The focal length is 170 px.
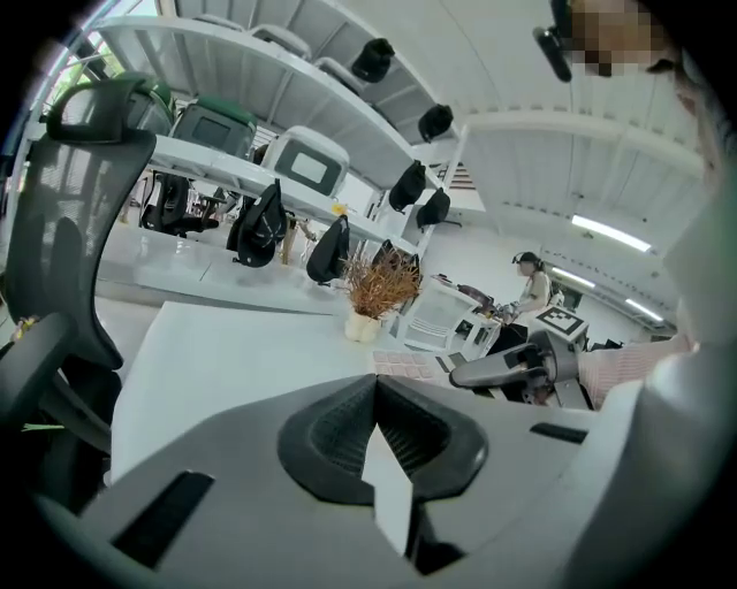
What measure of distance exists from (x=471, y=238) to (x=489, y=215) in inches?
39.04

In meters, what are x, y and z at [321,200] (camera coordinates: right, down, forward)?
(-0.175, -0.324, 0.564)

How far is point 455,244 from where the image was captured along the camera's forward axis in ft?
13.729

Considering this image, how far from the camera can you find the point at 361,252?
4.744ft

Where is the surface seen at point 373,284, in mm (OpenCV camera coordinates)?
(6, -18, 426)

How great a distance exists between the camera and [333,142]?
57.3 centimetres

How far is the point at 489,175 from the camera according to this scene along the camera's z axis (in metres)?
2.156

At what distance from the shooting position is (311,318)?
1.686 ft

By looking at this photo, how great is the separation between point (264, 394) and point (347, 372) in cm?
16.9

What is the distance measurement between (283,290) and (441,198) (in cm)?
92.9

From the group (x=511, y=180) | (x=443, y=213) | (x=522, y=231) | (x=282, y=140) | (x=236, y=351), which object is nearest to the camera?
(x=236, y=351)

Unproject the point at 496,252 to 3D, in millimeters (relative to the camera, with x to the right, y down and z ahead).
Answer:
(2977, -940, 3567)

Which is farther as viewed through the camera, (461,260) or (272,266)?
(461,260)

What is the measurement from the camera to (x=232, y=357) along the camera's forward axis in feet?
0.811

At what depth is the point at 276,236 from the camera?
0.483 metres

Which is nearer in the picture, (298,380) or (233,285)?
(298,380)

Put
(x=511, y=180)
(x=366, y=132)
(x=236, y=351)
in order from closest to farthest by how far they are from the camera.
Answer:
(x=236, y=351) → (x=366, y=132) → (x=511, y=180)

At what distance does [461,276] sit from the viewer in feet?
13.293

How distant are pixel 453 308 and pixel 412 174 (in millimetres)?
923

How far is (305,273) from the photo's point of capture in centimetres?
112.9

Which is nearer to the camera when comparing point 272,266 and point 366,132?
point 366,132

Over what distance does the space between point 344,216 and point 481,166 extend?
2.725 meters

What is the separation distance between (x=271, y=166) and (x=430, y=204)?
756 millimetres
